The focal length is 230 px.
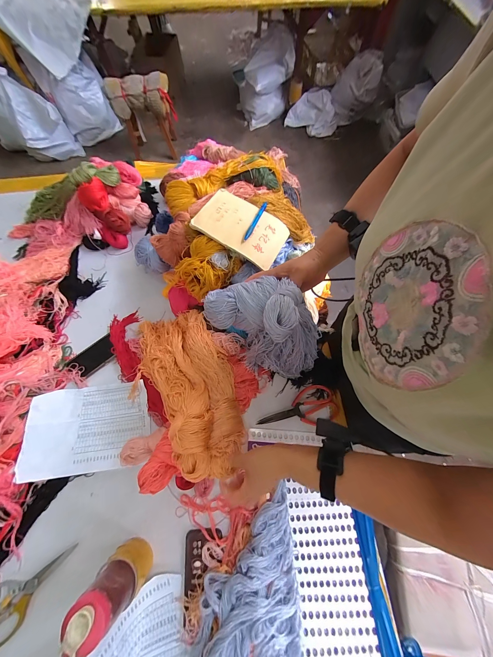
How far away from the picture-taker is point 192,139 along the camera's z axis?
1.97 meters

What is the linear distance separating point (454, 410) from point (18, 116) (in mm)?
2887

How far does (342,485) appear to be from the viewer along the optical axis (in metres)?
0.32

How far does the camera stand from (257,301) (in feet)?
1.22

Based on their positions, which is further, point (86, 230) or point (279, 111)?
point (279, 111)

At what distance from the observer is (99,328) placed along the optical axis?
27.87 inches

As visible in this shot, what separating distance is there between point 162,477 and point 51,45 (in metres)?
2.87

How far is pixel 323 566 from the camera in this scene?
484mm

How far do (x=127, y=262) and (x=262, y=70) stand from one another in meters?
2.15

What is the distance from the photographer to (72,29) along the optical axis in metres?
1.63

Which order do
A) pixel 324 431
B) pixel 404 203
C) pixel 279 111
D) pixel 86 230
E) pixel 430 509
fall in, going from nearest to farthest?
pixel 404 203, pixel 430 509, pixel 324 431, pixel 86 230, pixel 279 111

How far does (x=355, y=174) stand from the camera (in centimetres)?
184.1

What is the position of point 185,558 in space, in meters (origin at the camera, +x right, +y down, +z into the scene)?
(-0.129, 0.485, 0.494)

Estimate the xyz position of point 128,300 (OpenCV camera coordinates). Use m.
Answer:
(-0.366, -0.088, 0.728)

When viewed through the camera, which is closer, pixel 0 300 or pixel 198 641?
pixel 198 641

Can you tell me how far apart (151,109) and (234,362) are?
212.4cm

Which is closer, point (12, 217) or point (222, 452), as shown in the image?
point (222, 452)

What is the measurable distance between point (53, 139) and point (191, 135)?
3.638 ft

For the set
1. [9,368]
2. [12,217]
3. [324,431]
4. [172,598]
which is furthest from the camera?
[12,217]

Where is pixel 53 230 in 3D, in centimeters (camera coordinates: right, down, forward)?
(-63.4, -32.3, 76.9)

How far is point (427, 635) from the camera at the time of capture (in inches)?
23.11

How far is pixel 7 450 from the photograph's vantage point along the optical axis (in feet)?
1.80

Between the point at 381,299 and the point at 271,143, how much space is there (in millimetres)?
2429
